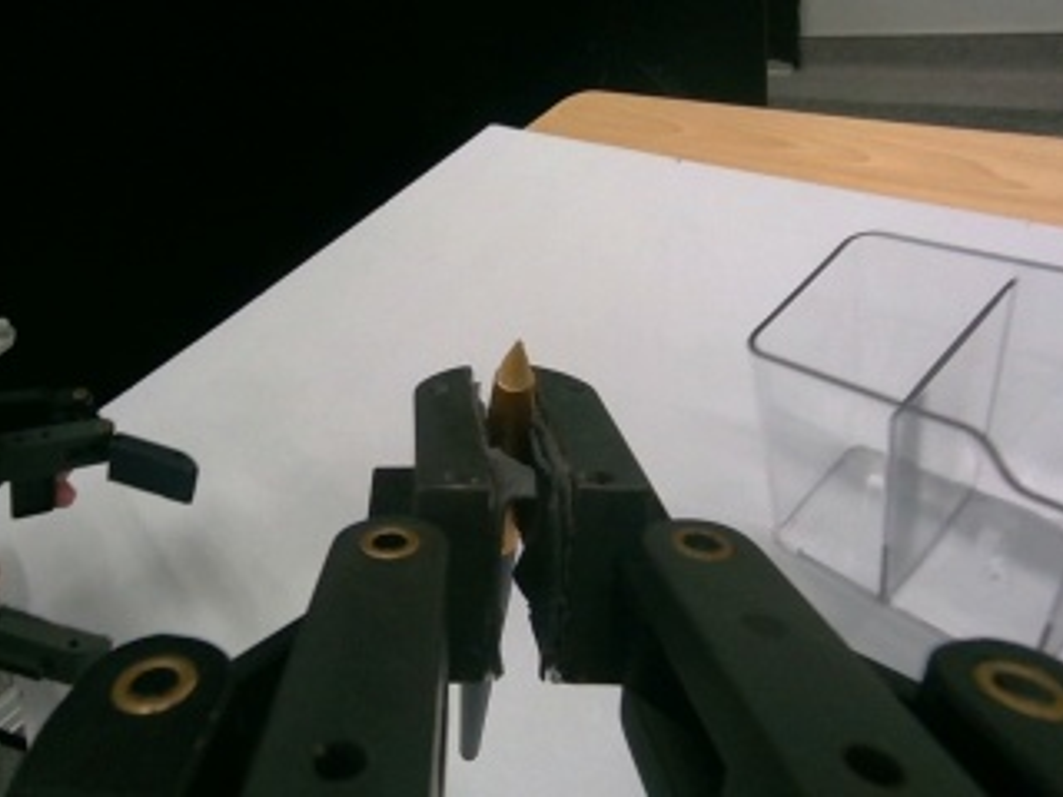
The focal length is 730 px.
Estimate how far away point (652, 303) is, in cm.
39.0
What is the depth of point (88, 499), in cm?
45.4
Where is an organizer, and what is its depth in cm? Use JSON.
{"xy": [971, 440], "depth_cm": 16.7}
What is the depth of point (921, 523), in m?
0.20
